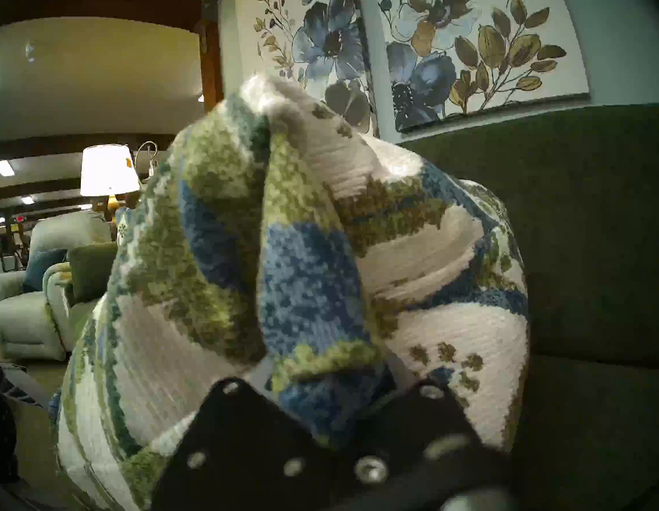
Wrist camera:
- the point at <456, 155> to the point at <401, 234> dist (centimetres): 53.4
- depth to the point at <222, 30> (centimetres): 164.6
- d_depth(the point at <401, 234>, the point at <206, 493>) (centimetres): 5.7
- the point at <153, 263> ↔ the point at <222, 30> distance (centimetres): 226.2
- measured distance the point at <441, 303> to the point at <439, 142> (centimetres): 57.8
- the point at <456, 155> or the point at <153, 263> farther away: point at <456, 155>
